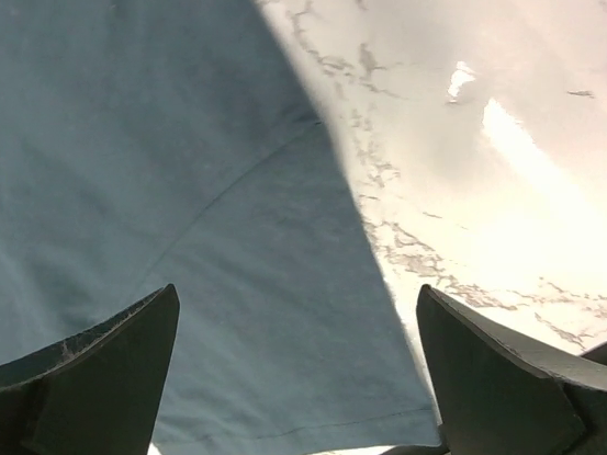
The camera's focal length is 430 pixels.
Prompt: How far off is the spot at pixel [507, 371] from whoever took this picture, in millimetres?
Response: 85 mm

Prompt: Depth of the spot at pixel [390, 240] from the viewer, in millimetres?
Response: 205 mm

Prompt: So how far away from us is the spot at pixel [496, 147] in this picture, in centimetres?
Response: 17.9 cm

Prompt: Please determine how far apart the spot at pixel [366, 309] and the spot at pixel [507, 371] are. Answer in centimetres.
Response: 13.9 cm

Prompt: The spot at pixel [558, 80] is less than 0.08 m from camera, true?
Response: no

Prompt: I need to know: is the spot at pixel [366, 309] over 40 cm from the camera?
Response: no

